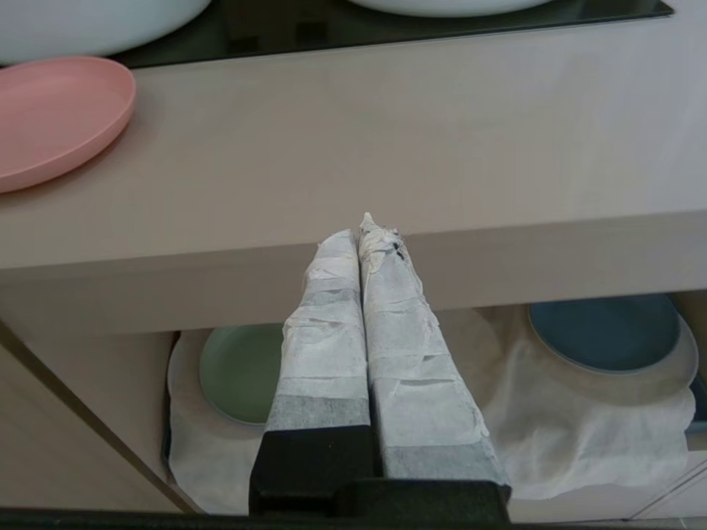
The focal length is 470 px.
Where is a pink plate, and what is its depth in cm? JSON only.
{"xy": [23, 122], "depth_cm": 41.2}
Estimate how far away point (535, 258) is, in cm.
30.1
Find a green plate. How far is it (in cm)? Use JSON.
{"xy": [239, 363], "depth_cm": 70.5}
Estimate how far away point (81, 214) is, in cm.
32.1
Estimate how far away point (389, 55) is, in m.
0.432
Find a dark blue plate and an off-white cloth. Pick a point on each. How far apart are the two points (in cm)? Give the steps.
Dark blue plate: pixel (613, 333), depth ≈ 65.5 cm
Off-white cloth: pixel (586, 428), depth ≈ 60.6 cm
Offset across the image ≈ 13.3 cm
Depth offset = 65.5 − 60.6 = 4.9 cm
Distance = √(offset across the image² + depth offset²) = √(13.3² + 4.9²) = 14.2 cm
